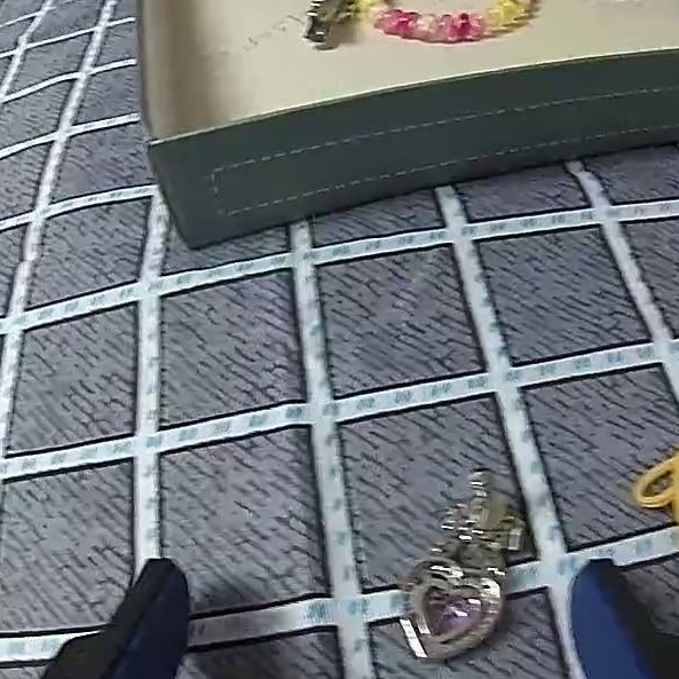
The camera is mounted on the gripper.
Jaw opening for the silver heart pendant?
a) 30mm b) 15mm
b) 15mm
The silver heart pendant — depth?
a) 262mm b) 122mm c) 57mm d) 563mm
b) 122mm
